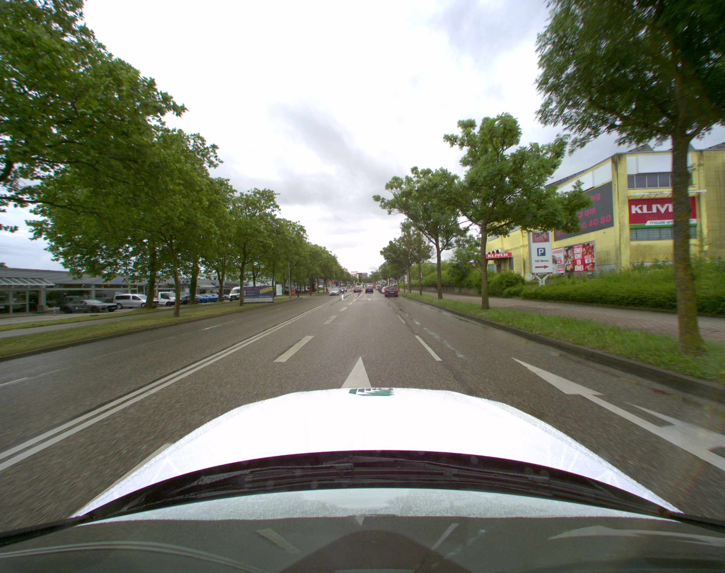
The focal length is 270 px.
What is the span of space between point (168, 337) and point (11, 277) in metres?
29.3

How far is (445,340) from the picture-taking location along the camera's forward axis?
24.6ft

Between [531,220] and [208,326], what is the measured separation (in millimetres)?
16409

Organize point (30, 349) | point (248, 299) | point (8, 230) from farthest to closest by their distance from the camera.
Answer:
point (248, 299)
point (8, 230)
point (30, 349)

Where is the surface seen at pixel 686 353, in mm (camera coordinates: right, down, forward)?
(5502, 1161, 4678)

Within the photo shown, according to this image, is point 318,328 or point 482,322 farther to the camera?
point 482,322

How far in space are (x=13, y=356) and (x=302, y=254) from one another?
31.9 m

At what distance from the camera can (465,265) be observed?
3128 cm

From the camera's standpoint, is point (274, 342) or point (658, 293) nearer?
point (274, 342)

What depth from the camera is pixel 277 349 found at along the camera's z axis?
682 cm

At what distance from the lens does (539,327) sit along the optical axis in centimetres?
809

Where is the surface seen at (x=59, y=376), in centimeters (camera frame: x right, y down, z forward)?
(-620, 181, 546)

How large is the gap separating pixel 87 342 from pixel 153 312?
499 inches

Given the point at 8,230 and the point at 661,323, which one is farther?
the point at 8,230

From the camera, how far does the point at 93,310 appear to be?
2720 centimetres

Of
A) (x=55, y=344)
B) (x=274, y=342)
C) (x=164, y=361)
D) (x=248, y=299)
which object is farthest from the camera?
(x=248, y=299)

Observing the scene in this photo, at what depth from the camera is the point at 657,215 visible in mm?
23175

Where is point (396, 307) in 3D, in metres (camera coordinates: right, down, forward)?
(2.08, 1.60, 19.32)

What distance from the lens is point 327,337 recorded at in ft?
27.5

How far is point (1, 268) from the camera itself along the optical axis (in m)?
24.0

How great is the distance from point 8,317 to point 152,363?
3196 centimetres

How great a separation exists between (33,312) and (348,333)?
36.3 meters

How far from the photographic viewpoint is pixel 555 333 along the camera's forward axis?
24.0 feet
